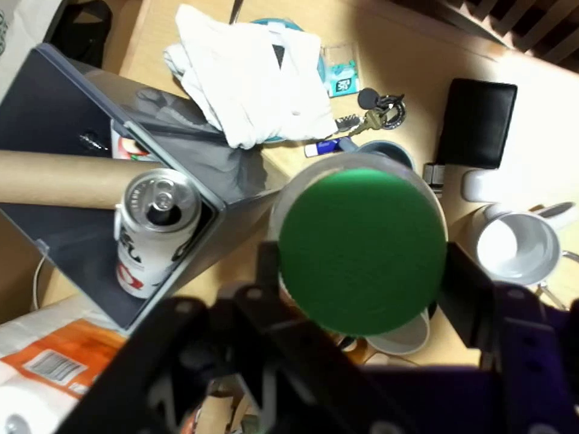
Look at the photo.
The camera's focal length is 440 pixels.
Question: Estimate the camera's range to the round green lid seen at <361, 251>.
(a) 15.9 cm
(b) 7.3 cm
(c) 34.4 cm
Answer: a

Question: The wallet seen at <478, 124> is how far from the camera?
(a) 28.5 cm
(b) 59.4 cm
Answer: b

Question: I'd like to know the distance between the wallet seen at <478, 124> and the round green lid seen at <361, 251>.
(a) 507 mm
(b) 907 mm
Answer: a

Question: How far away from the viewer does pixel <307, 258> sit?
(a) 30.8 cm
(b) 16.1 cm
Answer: b

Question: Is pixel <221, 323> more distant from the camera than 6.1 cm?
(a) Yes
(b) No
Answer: a

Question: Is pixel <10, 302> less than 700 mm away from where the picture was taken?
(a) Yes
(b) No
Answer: b

